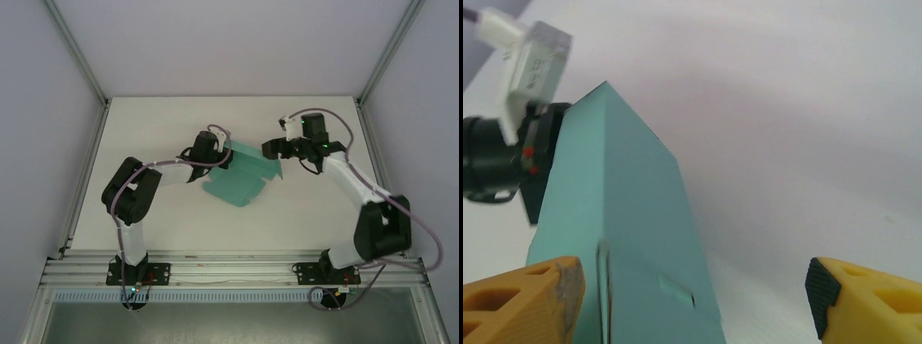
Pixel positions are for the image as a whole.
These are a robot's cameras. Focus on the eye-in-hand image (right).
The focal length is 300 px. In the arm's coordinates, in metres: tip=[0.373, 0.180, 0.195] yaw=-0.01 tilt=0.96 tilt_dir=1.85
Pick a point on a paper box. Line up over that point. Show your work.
Paper box: at (624, 209)
Spot straight below the gripper: (776, 291)
Offset right in the picture ≈ -0.054 m
Offset up in the picture ≈ 0.037 m
Picture right, in the arm's axes = (cos(yaw), sin(yaw)) = (cos(-0.01), sin(-0.01)) = (1.000, -0.010)
Picture up, in the arm's axes = (-sin(yaw), cos(yaw)) = (0.010, 1.000)
Move = offset right * picture right + offset up * picture up = -0.054 * (1.000, -0.010) + 0.037 * (0.010, 1.000) = (-0.054, 0.038) m
New position = tip + move = (0.373, 0.180) + (-0.054, 0.038) = (0.319, 0.218) m
Distance to move = sqrt((-0.054)^2 + 0.038^2) = 0.066 m
Lined up before the move (within 0.02 m)? 0.066 >= 0.02, so no
